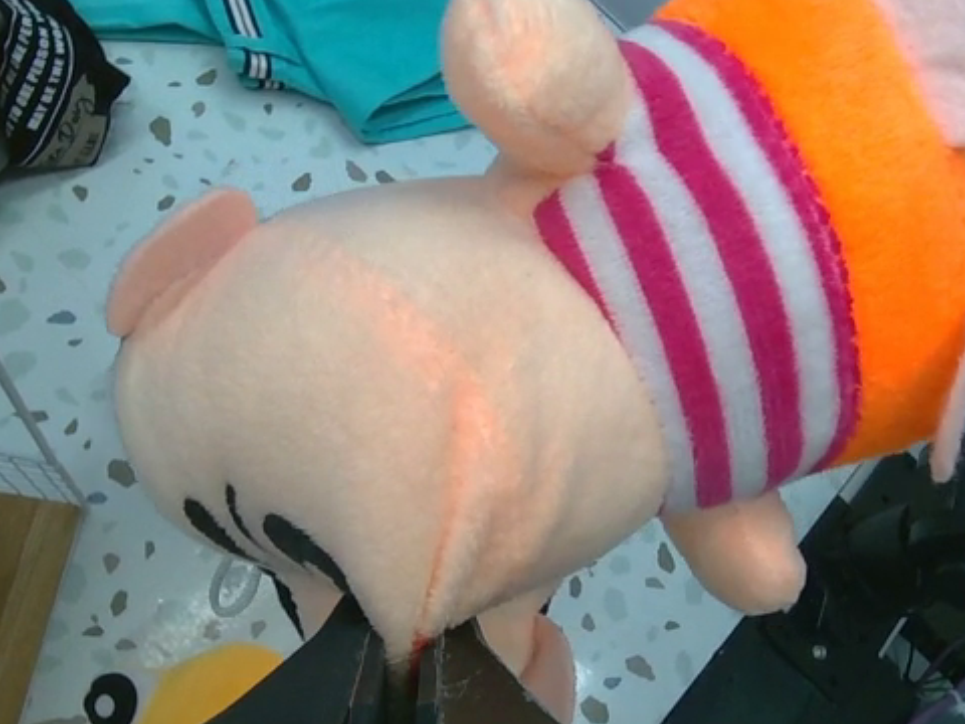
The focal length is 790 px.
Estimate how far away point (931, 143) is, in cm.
11.2
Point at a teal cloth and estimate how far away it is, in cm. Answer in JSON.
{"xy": [338, 35], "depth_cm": 55.2}
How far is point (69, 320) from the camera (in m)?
0.466
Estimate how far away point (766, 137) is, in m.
0.111
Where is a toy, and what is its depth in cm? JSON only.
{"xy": [714, 286], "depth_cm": 11.1}
